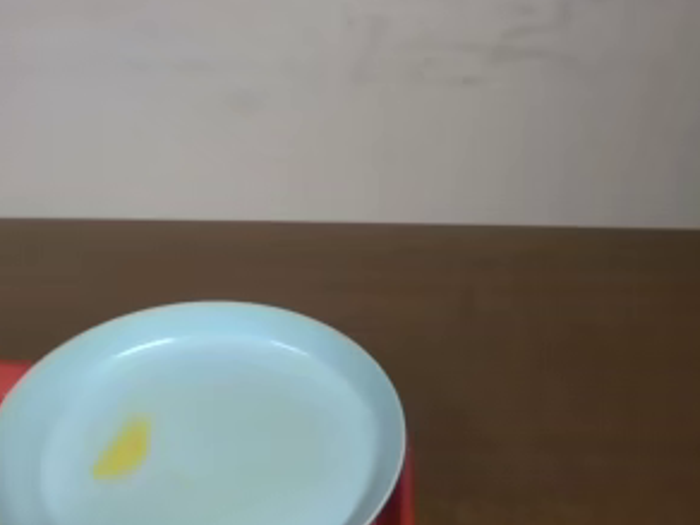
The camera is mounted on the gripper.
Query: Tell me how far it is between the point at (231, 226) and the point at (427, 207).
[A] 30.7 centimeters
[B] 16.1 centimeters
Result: B
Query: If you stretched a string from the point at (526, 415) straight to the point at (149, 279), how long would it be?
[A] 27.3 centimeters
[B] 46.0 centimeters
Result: A
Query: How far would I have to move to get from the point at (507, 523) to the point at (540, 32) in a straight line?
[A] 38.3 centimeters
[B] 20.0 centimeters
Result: A
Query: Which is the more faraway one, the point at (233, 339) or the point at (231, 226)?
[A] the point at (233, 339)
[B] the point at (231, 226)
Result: B
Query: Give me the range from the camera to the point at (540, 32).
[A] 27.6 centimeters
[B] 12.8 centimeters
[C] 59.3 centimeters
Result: C
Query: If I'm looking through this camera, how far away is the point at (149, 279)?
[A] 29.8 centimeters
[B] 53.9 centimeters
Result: B
